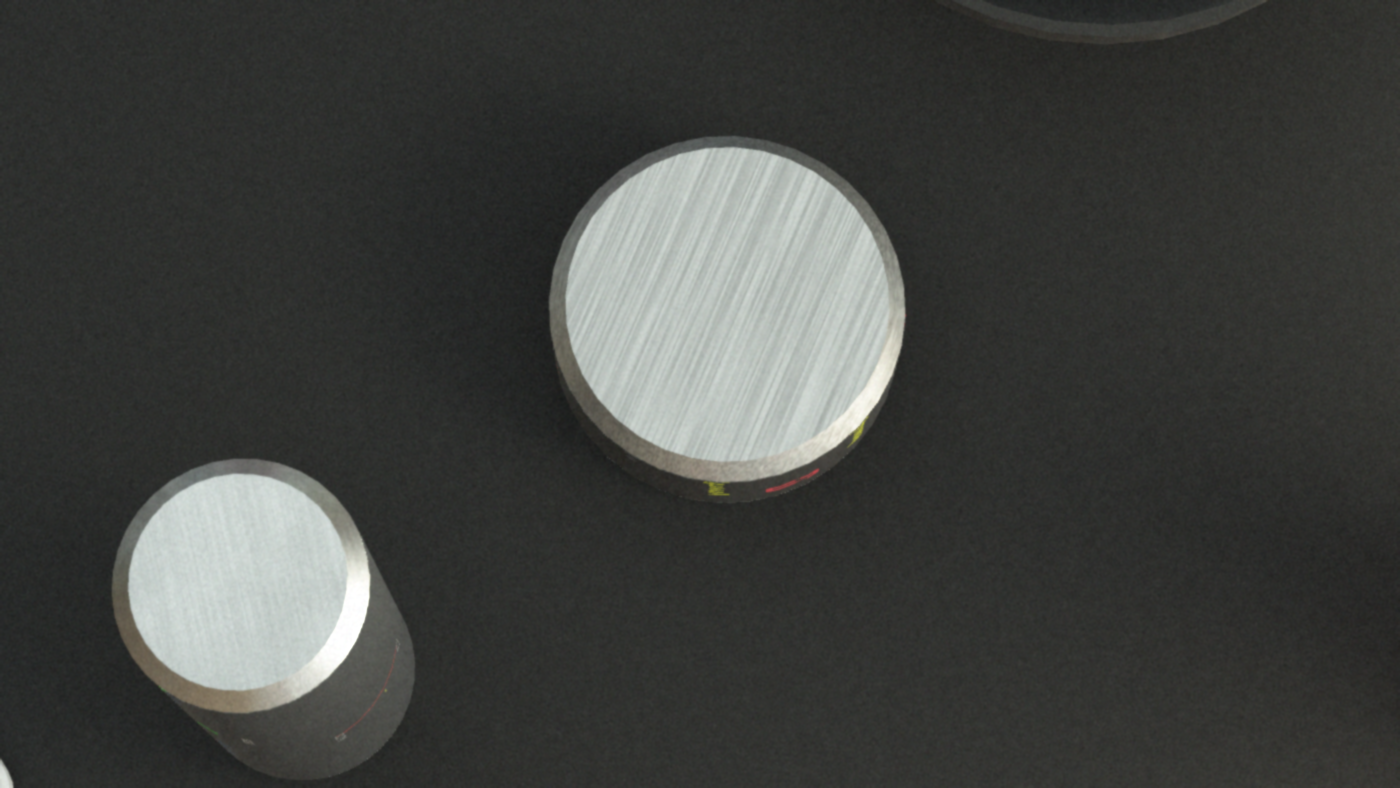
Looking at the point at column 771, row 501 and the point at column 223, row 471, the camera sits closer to the point at column 223, row 471.
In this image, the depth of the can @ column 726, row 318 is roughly eighty-four centimetres.
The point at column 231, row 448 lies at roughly eighty-seven centimetres from the camera.
